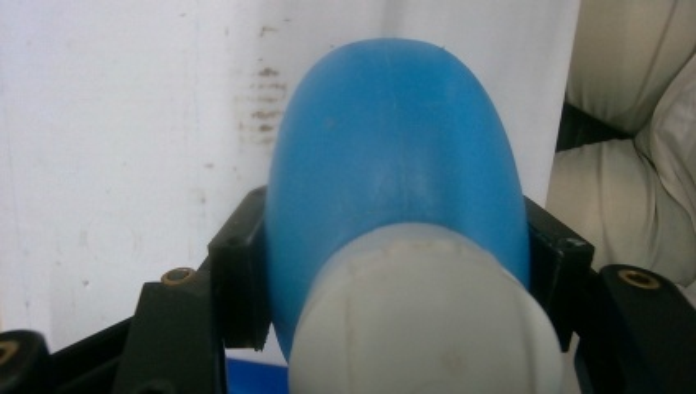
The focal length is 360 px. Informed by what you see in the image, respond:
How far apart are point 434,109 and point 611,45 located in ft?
1.411

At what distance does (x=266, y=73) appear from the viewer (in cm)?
29.3

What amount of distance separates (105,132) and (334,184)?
0.321 m

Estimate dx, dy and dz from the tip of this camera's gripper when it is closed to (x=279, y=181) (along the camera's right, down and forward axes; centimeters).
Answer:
(-2.5, -1.1, -3.1)

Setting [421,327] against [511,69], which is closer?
[421,327]

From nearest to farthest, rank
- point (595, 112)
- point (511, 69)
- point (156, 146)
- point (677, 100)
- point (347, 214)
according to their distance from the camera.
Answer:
point (347, 214) → point (511, 69) → point (156, 146) → point (677, 100) → point (595, 112)

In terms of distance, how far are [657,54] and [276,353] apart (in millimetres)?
495

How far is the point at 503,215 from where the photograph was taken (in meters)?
0.077

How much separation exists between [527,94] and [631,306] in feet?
0.836

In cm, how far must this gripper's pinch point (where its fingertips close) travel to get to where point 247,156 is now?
21.9

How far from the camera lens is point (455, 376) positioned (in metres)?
0.053

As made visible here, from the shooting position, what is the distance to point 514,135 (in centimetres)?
28.7

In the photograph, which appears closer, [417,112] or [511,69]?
[417,112]

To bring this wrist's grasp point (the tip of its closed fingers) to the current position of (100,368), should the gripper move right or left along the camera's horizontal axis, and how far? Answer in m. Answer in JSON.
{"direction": "left", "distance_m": 0.054}

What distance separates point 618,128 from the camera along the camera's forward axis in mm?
460

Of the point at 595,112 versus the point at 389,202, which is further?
the point at 595,112

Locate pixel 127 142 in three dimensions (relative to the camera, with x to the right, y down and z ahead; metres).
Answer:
(-0.195, -0.049, 0.312)

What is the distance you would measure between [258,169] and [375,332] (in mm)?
269

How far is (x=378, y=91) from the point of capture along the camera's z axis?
0.081 meters

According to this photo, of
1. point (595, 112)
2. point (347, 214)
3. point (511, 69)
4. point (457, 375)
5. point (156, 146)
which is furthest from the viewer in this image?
point (595, 112)

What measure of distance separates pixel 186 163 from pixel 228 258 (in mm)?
267

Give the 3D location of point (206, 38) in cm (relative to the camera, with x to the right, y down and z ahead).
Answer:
(-11.7, -13.1, 29.2)

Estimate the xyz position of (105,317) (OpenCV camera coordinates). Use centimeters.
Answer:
(-23.5, 11.7, 34.3)

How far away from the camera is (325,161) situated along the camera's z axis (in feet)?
0.255

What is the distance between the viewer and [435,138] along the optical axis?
0.251 feet

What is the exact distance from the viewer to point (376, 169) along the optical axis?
0.074 metres

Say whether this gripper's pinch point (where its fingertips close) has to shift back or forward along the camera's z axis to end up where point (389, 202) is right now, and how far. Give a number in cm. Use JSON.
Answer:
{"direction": "back", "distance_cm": 4.2}
